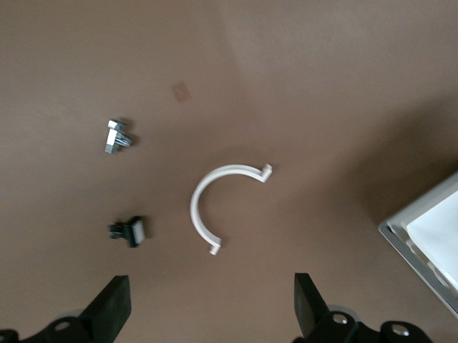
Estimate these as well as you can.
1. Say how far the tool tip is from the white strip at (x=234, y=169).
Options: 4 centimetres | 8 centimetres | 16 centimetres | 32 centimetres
32 centimetres
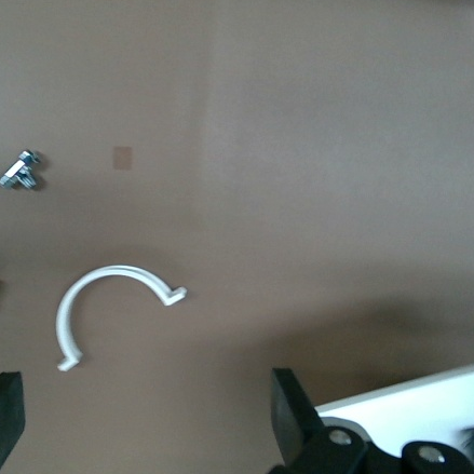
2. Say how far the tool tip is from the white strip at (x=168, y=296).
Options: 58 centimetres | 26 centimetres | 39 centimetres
39 centimetres
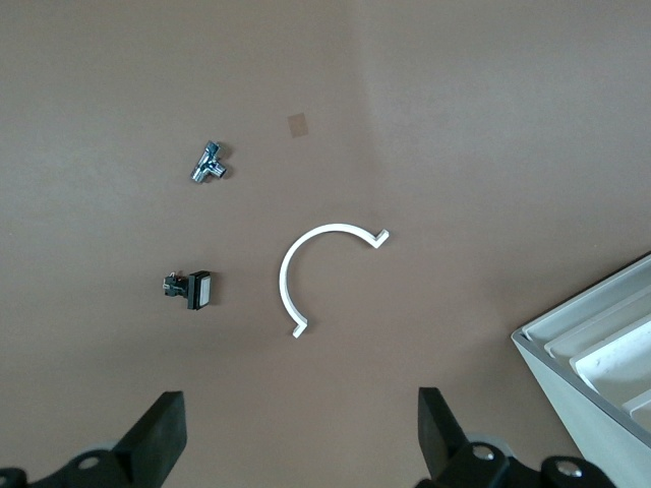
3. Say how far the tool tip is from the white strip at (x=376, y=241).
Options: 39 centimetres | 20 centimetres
39 centimetres
